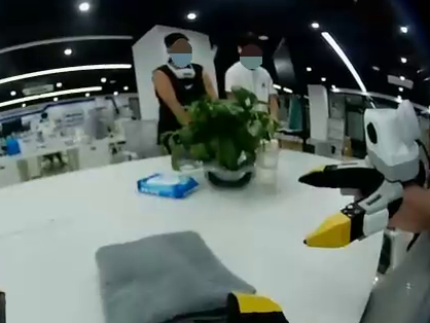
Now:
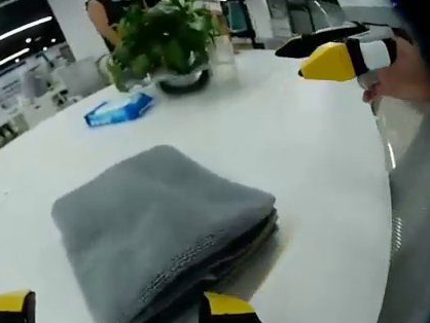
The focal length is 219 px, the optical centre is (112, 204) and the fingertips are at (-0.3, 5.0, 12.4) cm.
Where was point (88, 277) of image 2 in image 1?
[113, 306]
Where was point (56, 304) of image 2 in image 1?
[76, 320]
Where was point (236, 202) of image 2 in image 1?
[230, 287]
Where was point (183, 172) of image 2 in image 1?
[200, 256]
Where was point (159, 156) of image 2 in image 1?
[188, 240]
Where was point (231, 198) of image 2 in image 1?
[228, 283]
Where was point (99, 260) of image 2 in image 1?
[125, 297]
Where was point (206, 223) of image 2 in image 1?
[204, 293]
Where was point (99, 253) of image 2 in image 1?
[127, 292]
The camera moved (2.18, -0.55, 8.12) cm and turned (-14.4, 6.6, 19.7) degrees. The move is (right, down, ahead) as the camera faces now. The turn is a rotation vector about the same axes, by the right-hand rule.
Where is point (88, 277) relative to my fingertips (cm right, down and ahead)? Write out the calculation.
Same point in image 1: (113, 306)
Lens distortion: too large to triangulate
Depth by eye ≈ 16.5 cm
Right of the camera ≈ -1.9 cm
Down from the camera ≈ 5.7 cm
Offset = (right, down, depth) - fingertips = (-1.9, 5.7, 16.5) - (-0.3, 5.0, 12.4) = (-1.6, 0.7, 4.1) cm
Would the fingertips close on that exact spot? no
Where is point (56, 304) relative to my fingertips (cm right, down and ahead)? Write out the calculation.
Same point in image 1: (76, 320)
Lens distortion: too large to triangulate
Depth by eye ≈ 19.3 cm
Right of the camera ≈ -5.5 cm
Down from the camera ≈ 9.8 cm
Offset = (right, down, depth) - fingertips = (-5.5, 9.8, 19.3) - (-0.3, 5.0, 12.4) = (-5.2, 4.8, 6.9) cm
Would the fingertips close on that exact spot? no
